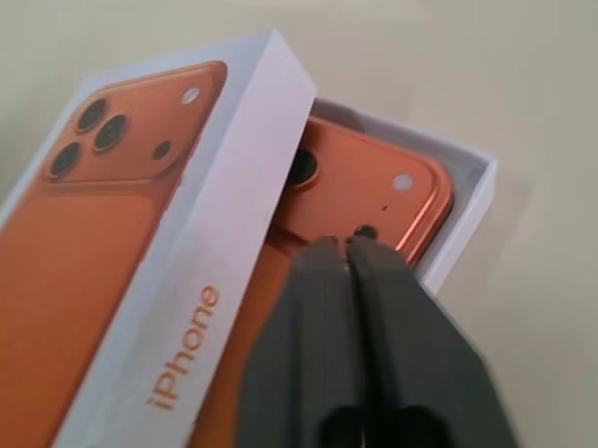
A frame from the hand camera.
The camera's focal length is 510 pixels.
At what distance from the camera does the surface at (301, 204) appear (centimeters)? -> 15.5 cm
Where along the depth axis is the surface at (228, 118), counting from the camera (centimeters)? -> 13.7 cm
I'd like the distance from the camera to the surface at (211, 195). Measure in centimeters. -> 12.7 cm
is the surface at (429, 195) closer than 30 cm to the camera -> Yes
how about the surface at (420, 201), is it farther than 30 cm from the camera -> No
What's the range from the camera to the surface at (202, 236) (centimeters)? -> 12.4 cm
